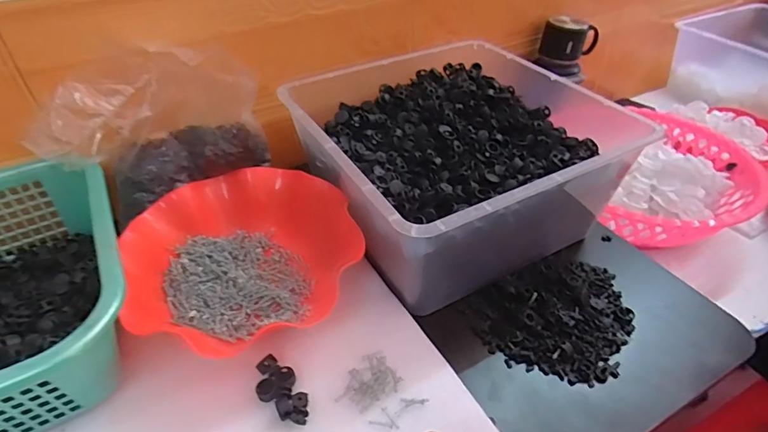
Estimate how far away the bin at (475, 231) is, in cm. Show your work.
Opposite edges: (373, 266), (659, 126)
True span ≈ 36.0 cm
Span in pixels = √((659 - 373)² + (266 - 126)²) = 318 px
Focal length ≈ 460 px
Distance = focal length · true span / span in pixels = 460 · 36.0 / 318 = 52.1 cm
